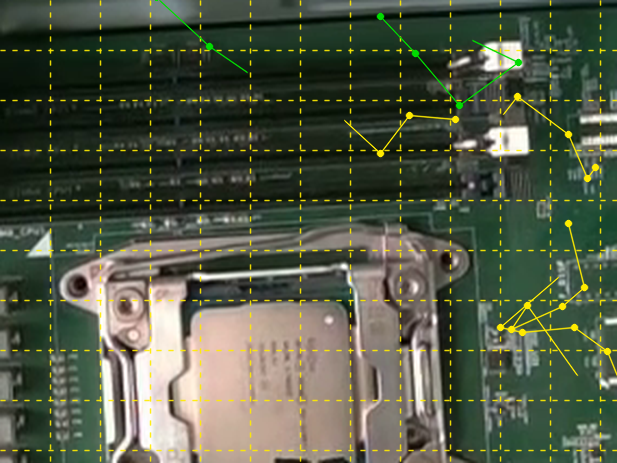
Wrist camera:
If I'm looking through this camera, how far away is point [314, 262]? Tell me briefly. 21.6 cm, roughly.
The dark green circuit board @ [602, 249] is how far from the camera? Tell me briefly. About 22.7 cm from the camera.
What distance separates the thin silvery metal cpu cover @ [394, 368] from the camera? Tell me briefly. Somewhere near 21.6 cm.
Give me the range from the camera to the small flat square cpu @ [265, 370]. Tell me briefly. It's 21.2 cm away.
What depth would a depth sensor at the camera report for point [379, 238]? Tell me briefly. That's 21.8 cm.
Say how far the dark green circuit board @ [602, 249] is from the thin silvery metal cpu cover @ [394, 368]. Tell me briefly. It's about 6.3 cm.
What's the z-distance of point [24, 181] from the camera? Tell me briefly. Estimated at 21.0 cm.
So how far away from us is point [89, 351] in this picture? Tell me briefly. It's about 21.6 cm away.
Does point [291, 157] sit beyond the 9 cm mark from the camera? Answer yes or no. Yes
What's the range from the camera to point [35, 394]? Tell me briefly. Roughly 21.6 cm.
